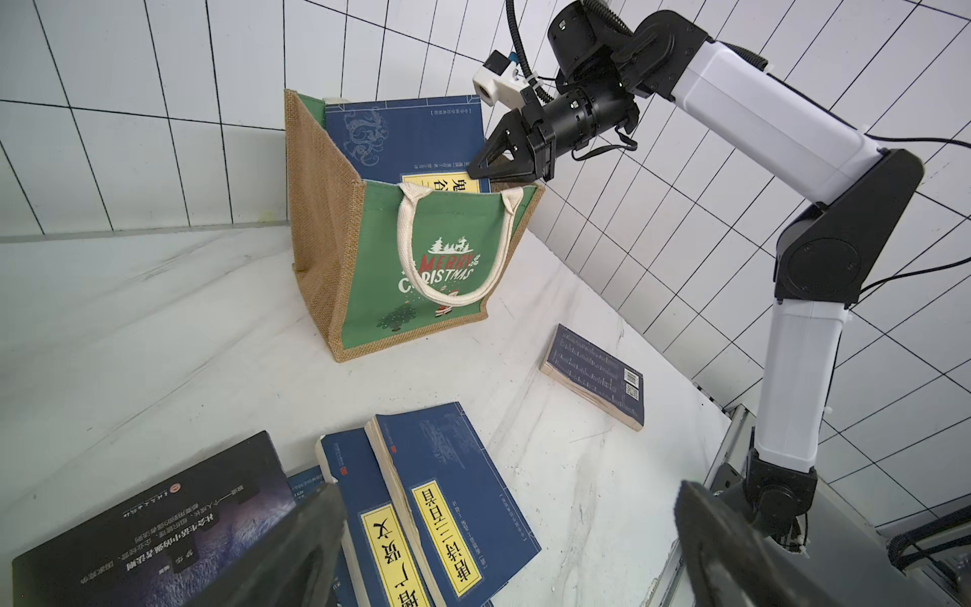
After mirroring the image top-to-bottom, which would appear higher, the navy book at (x=410, y=136) or the black book at (x=157, y=526)?
the black book
To make space for a caption beside the navy book at (x=410, y=136), away from the black book at (x=157, y=526), should the image be padded on the right or left edge?
right
From the viewpoint of someone looking back toward the camera, is the navy book at (x=410, y=136) right of the black book at (x=157, y=526)?
no
